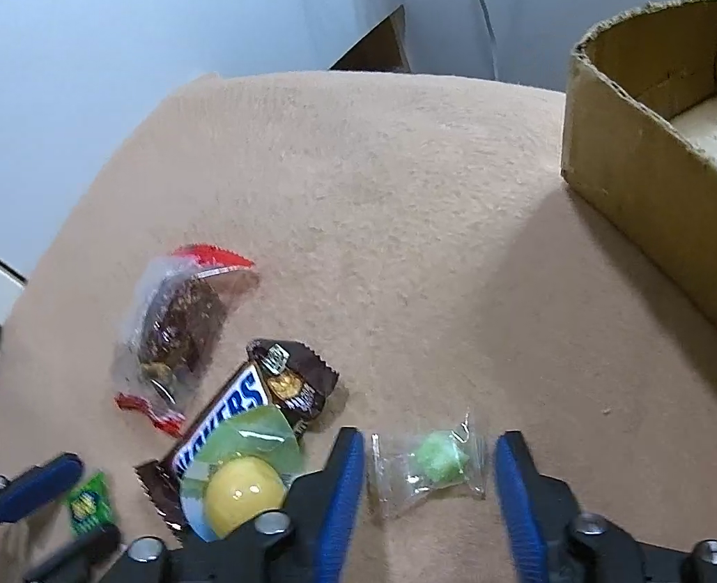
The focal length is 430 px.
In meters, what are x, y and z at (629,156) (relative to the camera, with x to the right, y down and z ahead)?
(0.075, -0.041, 0.101)

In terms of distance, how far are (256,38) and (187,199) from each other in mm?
288

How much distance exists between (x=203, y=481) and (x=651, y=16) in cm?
22.3

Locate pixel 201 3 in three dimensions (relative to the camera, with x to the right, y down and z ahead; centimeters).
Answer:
(-16.6, -28.3, 33.3)

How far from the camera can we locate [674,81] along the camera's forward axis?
13.6 centimetres

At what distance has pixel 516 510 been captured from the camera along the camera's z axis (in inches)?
3.20

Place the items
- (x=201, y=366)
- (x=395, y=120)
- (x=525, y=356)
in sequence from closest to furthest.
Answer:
(x=525, y=356) → (x=201, y=366) → (x=395, y=120)

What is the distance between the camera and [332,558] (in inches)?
2.88

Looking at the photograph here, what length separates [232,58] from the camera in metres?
0.39

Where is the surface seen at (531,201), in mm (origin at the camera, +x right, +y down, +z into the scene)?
(66, -36, 155)

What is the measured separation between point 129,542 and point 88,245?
0.20 m

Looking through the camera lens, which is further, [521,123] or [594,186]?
[521,123]

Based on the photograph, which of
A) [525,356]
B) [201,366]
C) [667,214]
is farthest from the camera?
[201,366]

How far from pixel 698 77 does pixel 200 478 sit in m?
0.27

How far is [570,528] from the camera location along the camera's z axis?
2.56 inches

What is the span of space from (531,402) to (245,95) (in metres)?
0.27

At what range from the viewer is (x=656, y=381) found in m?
0.11

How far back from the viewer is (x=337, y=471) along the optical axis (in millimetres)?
95

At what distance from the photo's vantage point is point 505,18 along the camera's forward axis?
20.10 inches

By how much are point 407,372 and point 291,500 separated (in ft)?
0.21

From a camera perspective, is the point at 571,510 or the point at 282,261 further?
the point at 282,261

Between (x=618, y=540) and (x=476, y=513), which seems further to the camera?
(x=476, y=513)

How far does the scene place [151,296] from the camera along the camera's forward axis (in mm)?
163
